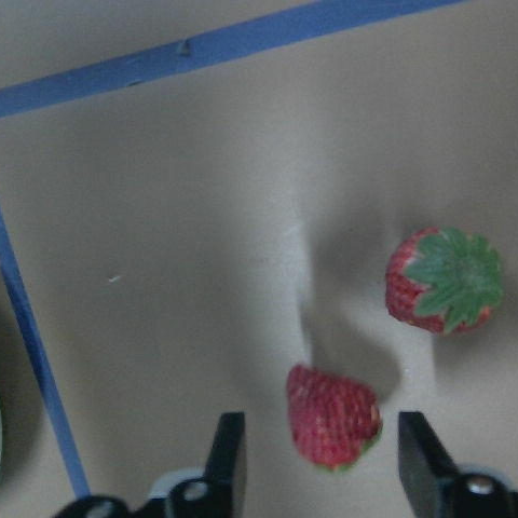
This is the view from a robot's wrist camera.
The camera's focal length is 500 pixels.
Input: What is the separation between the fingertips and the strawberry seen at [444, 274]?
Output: 6.8 centimeters
